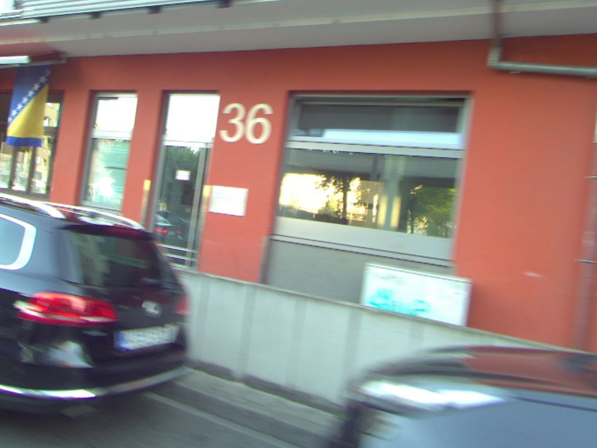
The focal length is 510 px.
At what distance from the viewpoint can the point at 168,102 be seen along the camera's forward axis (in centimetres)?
833

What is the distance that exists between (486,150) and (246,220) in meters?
3.24

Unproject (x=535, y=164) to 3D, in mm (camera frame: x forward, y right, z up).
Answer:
(6308, 2647, 655)

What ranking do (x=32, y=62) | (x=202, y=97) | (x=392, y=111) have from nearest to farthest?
(x=392, y=111) → (x=202, y=97) → (x=32, y=62)

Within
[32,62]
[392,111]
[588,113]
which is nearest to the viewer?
[588,113]

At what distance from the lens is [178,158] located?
9.10 metres

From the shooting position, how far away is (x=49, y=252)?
119 inches

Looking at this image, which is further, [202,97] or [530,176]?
[202,97]

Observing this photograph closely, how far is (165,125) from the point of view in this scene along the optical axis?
8.35 meters

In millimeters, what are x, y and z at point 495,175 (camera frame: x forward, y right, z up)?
(6438, 2269, 555)

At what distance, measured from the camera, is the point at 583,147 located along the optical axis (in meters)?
6.13

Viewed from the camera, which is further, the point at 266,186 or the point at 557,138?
the point at 266,186

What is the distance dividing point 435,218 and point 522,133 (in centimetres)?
133

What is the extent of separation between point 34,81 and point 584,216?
883cm

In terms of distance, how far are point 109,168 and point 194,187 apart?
65.2 inches

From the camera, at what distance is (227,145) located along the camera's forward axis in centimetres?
770

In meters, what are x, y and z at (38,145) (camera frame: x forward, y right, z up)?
(9.24, -5.00, 1.46)

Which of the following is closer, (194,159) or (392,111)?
(392,111)

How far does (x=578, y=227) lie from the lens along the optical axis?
20.1 ft

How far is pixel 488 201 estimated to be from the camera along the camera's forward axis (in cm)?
646

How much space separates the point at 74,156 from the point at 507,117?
6884 millimetres

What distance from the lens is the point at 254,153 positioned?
752 cm

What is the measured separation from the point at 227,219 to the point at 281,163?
44.9 inches
